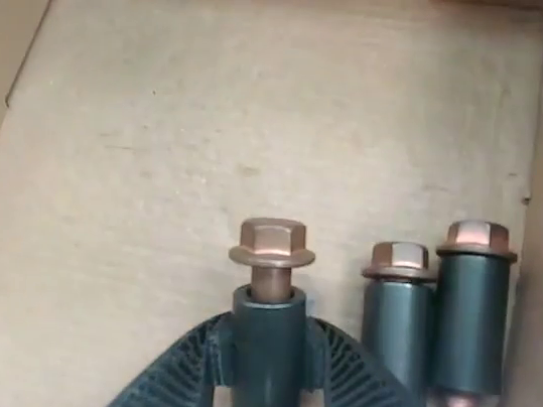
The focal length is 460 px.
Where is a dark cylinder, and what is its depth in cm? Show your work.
Position in the image: (269, 331)
Edges: (235, 362), (303, 363)
Apparent size = sqrt((303 - 235)^2 + (363 - 362)^2) = 68 px
Physical size: about 1.7 cm
Distance from the camera = focal length * physical size / apparent size = 460 * 1.7 / 68 = 11.5 cm
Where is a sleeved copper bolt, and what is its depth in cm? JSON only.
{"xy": [271, 246], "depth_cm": 10.8}
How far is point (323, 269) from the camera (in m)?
0.151
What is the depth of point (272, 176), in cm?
15.8
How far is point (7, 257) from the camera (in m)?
0.166
